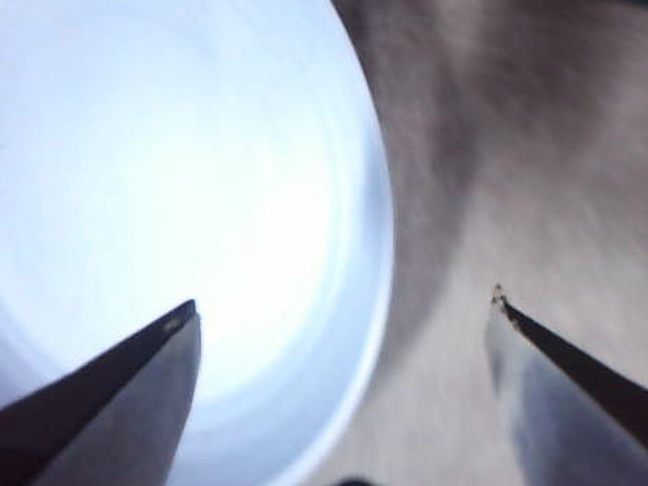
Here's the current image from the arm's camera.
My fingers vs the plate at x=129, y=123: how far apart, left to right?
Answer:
My estimate is 68 millimeters to the left.
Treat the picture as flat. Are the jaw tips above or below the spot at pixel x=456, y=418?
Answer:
The jaw tips appear above the spot at pixel x=456, y=418 in the picture.
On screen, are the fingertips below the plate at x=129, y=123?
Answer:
Yes.
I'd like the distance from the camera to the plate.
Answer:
Roughly 201 millimeters.
